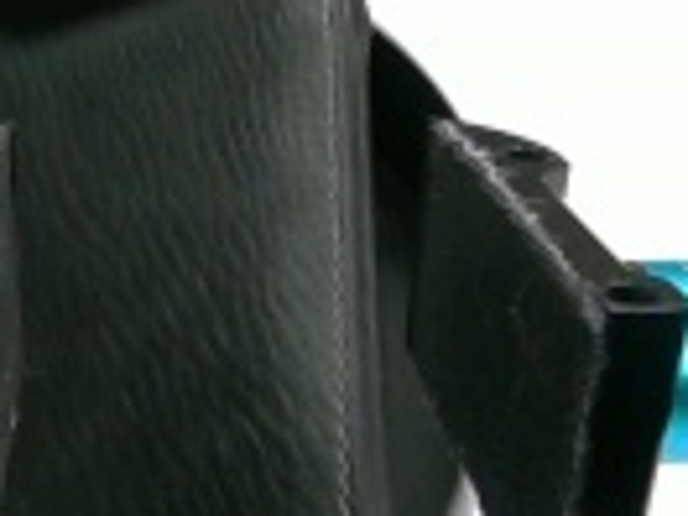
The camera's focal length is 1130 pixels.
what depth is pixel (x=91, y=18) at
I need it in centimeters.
20.7 cm
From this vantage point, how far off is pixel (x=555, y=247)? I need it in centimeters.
9.2 cm
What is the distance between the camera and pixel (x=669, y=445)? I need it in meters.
0.093 m
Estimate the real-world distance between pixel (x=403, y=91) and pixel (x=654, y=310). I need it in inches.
4.0 in
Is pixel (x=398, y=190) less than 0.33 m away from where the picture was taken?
yes
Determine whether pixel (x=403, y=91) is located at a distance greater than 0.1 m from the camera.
yes
